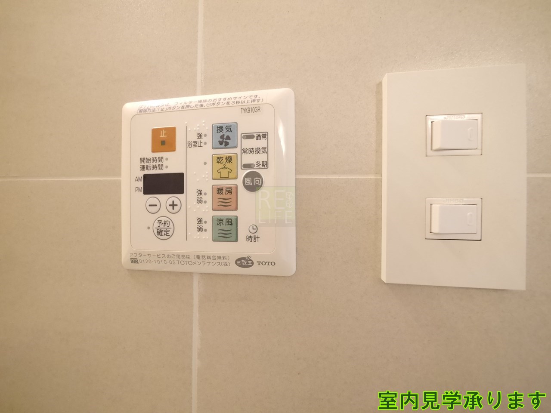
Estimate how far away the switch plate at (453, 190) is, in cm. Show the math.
Edge pixels: (458, 68), (458, 287)
Actual size: about 12.3 cm
Apparent size = 287 - 68 = 219 px
Focal length: about 220 px
Distance from the camera = focal length * actual size / apparent size = 220 * 12.3 / 219 = 12.4 cm
